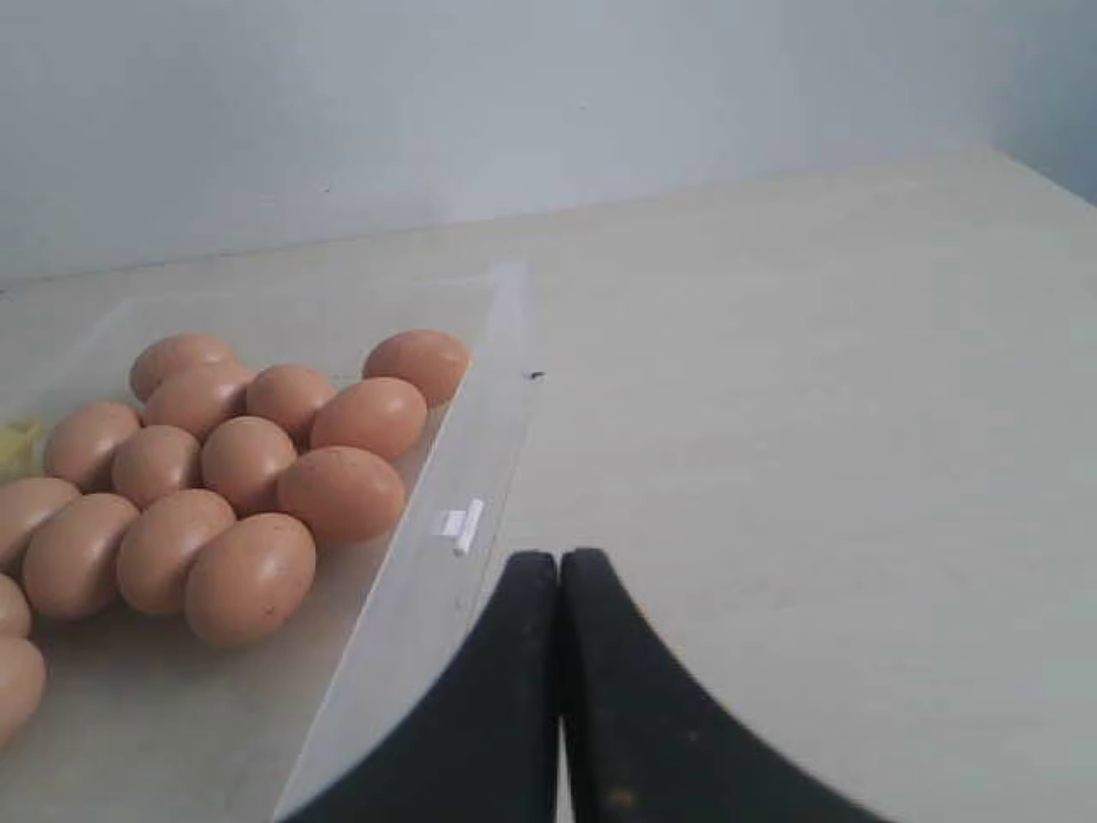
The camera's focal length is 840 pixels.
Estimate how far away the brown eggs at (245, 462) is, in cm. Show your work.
True size ≈ 4.3 cm
Edges: (228, 501), (265, 418)
Size in pixels = √((265 − 228)² + (501 − 418)²) = 91 px
Depth = focal length × true size / size in pixels = 840 × 4.3 / 91 = 39.7 cm
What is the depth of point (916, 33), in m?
0.645
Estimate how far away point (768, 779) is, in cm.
6.6
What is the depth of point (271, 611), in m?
0.320
